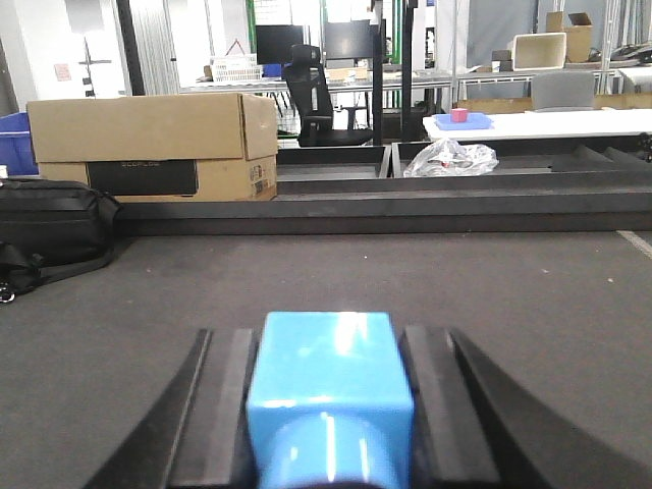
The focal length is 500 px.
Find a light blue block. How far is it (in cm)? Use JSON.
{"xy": [328, 378], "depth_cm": 9.1}
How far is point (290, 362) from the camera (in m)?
0.096
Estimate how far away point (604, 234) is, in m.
0.933
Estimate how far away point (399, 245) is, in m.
0.951
